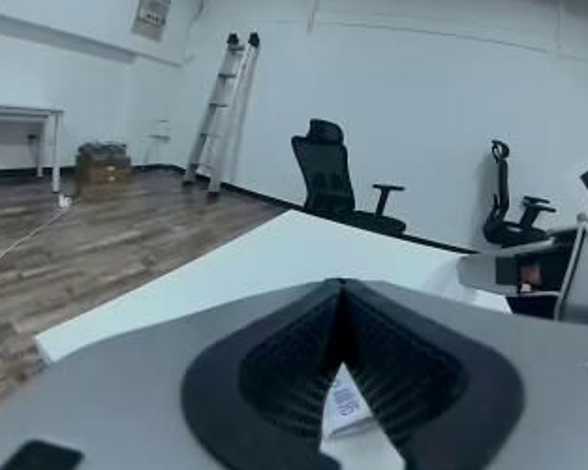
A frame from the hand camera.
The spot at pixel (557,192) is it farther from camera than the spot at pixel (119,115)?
no
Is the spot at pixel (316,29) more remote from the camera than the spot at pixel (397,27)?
yes
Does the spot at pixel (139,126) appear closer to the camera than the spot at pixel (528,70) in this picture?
no
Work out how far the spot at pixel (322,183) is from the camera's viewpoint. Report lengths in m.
roughly 1.89 m
